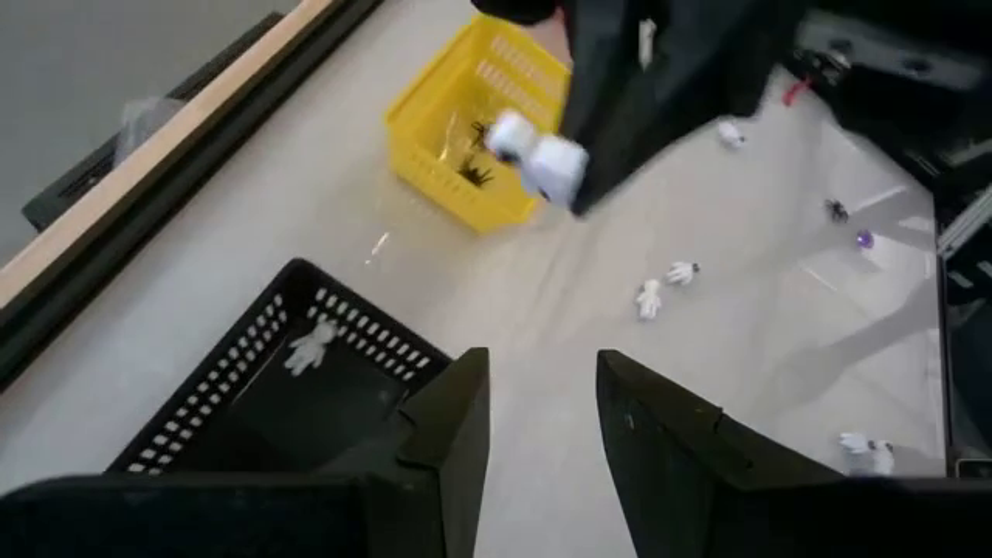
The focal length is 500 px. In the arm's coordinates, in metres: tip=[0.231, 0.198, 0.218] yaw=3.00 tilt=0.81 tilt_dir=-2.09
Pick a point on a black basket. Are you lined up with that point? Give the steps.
Black basket: pixel (250, 419)
Where the gripper would land if it went straight down: (384, 447)
Error right in the image ~ -0.075 m
Error up in the image ~ 0.011 m
Image right, in the arm's axes = (cos(yaw), sin(yaw)) = (cos(3.00), sin(3.00)) = (-0.990, 0.141)
Image up, in the arm's axes = (-sin(yaw), cos(yaw)) = (-0.141, -0.990)
Move = error right * image right + error up * image up = -0.075 * (-0.990, 0.141) + 0.011 * (-0.141, -0.990) = (0.073, -0.021) m
New position = tip + move = (0.231, 0.198) + (0.073, -0.021) = (0.304, 0.177) m
Distance to move = sqrt(0.073**2 + (-0.021)**2) = 0.076 m
Lined up (within 0.02 m)? 0.076 >= 0.02, so no
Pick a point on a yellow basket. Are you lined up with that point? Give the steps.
Yellow basket: pixel (493, 72)
Where the gripper would land if it went straight down: (384, 447)
Error right in the image ~ 0.060 m
Error up in the image ~ 0.297 m
Image right, in the arm's axes = (cos(yaw), sin(yaw)) = (cos(3.00), sin(3.00)) = (-0.990, 0.141)
Image up, in the arm's axes = (-sin(yaw), cos(yaw)) = (-0.141, -0.990)
Move = error right * image right + error up * image up = 0.060 * (-0.990, 0.141) + 0.297 * (-0.141, -0.990) = (-0.101, -0.286) m
New position = tip + move = (0.231, 0.198) + (-0.101, -0.286) = (0.130, -0.088) m
Distance to move = sqrt((-0.101)**2 + (-0.286)**2) = 0.303 m
Lined up (within 0.02 m)? 0.303 >= 0.02, so no
